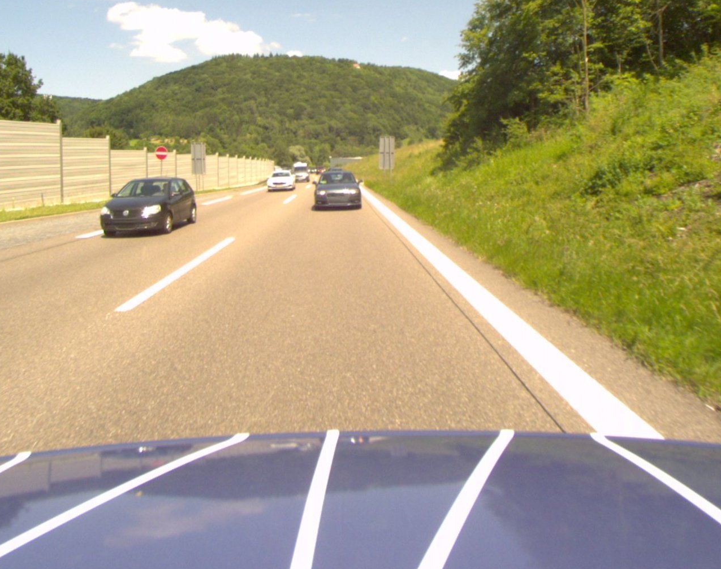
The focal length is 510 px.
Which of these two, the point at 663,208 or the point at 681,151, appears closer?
the point at 663,208

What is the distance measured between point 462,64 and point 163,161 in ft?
74.6

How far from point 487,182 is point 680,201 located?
1052 cm

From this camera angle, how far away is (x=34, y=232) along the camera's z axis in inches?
583

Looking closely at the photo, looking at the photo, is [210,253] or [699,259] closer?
[699,259]

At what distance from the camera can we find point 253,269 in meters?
8.70

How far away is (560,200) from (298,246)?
8.11 metres

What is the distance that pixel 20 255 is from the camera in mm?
10895

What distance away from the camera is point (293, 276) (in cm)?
805

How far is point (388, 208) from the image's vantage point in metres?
18.9

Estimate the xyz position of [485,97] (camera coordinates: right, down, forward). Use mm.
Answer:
(6999, -10462, 27836)

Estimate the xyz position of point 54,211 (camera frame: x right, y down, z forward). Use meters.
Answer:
(-12.92, -3.02, 20.83)

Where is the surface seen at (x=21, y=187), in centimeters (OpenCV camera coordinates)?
(-1481, -413, 2126)

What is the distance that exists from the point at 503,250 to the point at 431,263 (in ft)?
4.77

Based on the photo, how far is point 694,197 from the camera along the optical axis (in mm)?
10443

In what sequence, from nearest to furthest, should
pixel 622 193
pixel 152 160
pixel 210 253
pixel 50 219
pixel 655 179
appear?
pixel 210 253 < pixel 622 193 < pixel 655 179 < pixel 50 219 < pixel 152 160

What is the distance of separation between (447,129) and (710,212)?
38473 millimetres

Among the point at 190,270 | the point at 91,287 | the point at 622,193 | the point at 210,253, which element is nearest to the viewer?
the point at 91,287

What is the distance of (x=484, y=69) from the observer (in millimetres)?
29932

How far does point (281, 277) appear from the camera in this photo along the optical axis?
7.95 meters

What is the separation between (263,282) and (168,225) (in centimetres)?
651

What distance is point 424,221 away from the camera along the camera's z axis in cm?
1335

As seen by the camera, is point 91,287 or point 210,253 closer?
point 91,287
